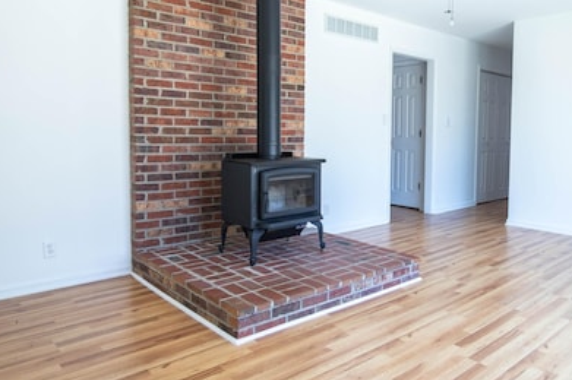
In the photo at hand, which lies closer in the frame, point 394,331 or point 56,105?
point 394,331

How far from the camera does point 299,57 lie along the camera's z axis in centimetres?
433

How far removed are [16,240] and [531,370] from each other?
3.19m

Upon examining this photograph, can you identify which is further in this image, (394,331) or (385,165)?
(385,165)

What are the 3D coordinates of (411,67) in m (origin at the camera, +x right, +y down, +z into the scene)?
(1.76, -1.70, 5.95)

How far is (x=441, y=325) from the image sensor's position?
8.47 ft

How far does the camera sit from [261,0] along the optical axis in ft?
11.0

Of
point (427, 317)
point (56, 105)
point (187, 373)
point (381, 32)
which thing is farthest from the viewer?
point (381, 32)

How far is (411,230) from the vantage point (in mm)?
4944

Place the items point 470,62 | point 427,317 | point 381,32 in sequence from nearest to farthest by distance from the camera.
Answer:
point 427,317
point 381,32
point 470,62

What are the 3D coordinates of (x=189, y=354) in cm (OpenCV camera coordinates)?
(-46, 82, 243)

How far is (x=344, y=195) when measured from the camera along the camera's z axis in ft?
16.1

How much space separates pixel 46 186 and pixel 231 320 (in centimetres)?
169

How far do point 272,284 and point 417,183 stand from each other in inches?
149

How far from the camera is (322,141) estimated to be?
467cm

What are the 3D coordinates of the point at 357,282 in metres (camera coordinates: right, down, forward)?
(0.49, 0.61, 2.99)

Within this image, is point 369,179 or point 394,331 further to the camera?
point 369,179

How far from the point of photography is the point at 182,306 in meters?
3.01

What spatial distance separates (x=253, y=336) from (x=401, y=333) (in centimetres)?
81

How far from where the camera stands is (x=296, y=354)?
2.36 metres

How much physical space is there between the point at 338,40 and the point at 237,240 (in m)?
2.34

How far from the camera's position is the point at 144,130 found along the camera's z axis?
3.54 m

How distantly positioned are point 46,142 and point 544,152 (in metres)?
4.86
